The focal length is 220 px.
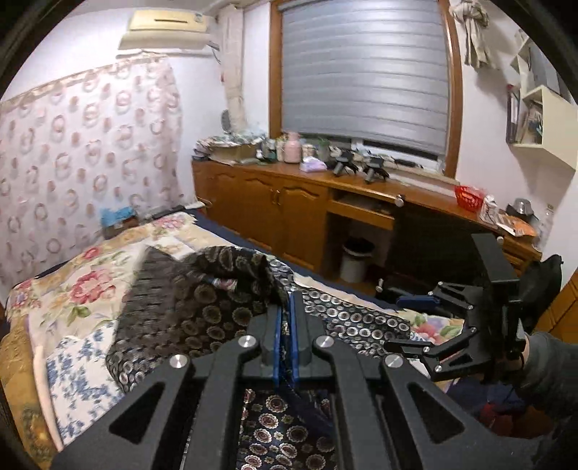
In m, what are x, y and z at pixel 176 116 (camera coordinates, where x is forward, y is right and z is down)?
(1.697, -1.058, -1.178)

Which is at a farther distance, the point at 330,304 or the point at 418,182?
the point at 418,182

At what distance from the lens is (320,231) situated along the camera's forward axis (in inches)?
55.12

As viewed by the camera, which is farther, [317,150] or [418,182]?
[317,150]

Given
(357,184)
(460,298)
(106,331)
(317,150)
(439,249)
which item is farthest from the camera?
(317,150)

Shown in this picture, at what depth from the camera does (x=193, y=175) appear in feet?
6.961

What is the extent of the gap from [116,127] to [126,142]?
178mm

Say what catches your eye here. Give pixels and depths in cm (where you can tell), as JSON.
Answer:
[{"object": "small bin", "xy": [356, 260], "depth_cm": 148.0}, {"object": "fabric", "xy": [202, 307]}]

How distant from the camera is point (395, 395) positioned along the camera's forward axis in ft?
0.160

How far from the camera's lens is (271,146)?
1779 millimetres

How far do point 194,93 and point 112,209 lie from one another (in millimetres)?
1376

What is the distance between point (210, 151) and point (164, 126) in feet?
1.762

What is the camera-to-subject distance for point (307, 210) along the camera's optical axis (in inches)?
55.18

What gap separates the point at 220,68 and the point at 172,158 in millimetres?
1159

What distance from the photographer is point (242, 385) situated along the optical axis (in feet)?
0.205

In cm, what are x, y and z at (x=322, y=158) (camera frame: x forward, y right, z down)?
(153.9, 26.2, -60.0)

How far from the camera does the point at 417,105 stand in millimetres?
1084

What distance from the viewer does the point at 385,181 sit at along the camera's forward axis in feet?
4.281
